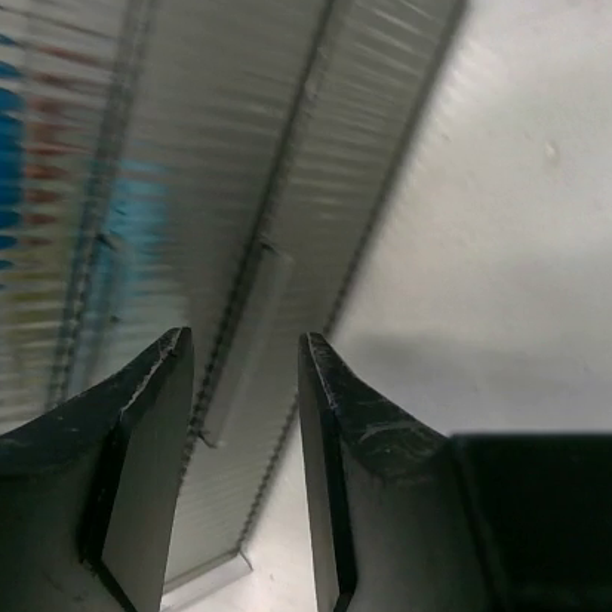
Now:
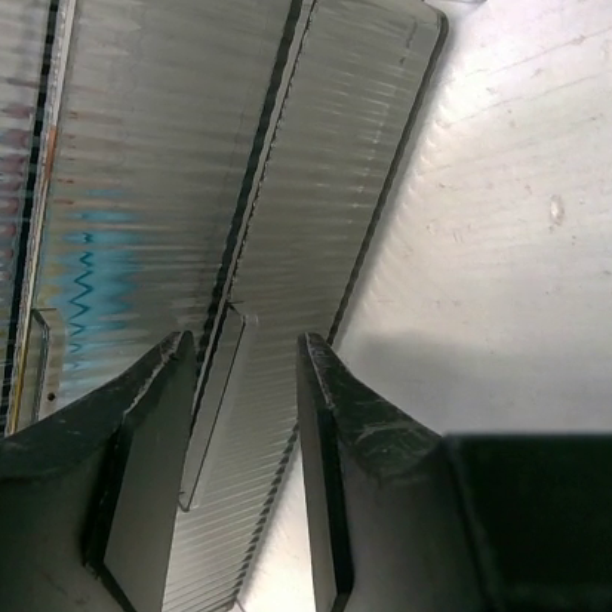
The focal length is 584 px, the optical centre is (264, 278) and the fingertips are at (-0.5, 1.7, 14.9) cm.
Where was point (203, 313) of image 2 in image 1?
[241, 248]
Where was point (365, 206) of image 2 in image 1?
[381, 164]
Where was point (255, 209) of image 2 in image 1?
[291, 162]
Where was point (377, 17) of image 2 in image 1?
out of view
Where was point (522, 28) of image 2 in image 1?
[530, 2]
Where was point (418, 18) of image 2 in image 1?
out of view
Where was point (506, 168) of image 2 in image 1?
[510, 130]
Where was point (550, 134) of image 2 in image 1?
[551, 100]
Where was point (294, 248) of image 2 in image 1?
[318, 200]
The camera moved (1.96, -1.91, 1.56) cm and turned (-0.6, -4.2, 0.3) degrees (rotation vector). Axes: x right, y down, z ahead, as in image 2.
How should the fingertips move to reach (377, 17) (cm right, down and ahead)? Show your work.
Match in image 1: out of view, so can't triangulate
Depth by eye ≈ 14.4 cm
Right of the camera = (x − centre x) × depth / focal length = (377 − 264) × 14.4 / 584 = 2.8 cm
Down from the camera = (y − centre y) × depth / focal length = (17 − 278) × 14.4 / 584 = -6.4 cm
Offset = (right, down, depth) − fingertips = (2.8, -6.4, 14.4) − (-0.5, 1.7, 14.9) = (3.3, -8.1, -0.5) cm
Would the fingertips close on that exact spot? no
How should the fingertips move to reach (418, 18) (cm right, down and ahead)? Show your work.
Match in image 1: out of view, so can't triangulate
Depth by eye ≈ 15.3 cm
Right of the camera = (x − centre x) × depth / focal length = (418 − 264) × 15.3 / 584 = 4.0 cm
Down from the camera = (y − centre y) × depth / focal length = (18 − 278) × 15.3 / 584 = -6.8 cm
Offset = (right, down, depth) − fingertips = (4.0, -6.8, 15.3) − (-0.5, 1.7, 14.9) = (4.5, -8.5, 0.4) cm
Would the fingertips close on that exact spot? no
